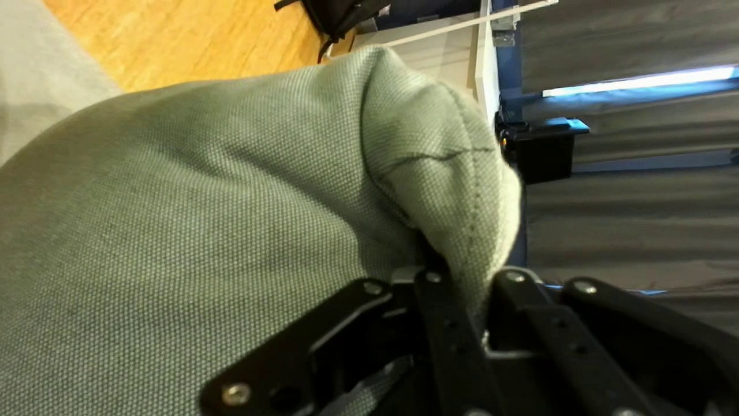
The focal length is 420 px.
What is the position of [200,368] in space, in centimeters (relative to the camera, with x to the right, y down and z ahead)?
(-5.7, 5.2, 13.9)

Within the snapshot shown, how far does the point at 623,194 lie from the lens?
2.704m

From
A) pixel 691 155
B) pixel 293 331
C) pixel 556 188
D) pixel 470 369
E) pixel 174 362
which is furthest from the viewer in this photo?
pixel 556 188

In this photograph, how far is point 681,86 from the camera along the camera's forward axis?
229.9 centimetres

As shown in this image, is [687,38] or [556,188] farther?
[556,188]

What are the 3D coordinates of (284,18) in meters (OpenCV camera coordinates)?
(-0.333, -0.721, 1.597)

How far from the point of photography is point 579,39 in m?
2.334

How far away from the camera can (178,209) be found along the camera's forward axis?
159 millimetres

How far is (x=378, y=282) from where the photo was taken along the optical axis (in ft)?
0.399

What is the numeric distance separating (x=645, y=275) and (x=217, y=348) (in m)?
2.934

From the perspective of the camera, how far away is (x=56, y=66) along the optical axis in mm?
427

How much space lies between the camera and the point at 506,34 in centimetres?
215.9

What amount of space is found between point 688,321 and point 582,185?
3024 millimetres

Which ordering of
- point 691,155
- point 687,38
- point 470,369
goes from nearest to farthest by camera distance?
1. point 470,369
2. point 687,38
3. point 691,155

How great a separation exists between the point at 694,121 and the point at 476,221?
2.914 m

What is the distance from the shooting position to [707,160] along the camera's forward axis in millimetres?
2458

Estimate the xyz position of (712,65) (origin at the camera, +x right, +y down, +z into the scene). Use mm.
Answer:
(1762, -750, 2199)

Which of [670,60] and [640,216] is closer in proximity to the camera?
[670,60]

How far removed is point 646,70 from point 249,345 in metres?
2.753

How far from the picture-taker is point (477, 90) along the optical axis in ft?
5.647

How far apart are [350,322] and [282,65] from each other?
1.610m

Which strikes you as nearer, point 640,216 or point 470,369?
point 470,369

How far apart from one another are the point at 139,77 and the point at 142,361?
3.462 feet
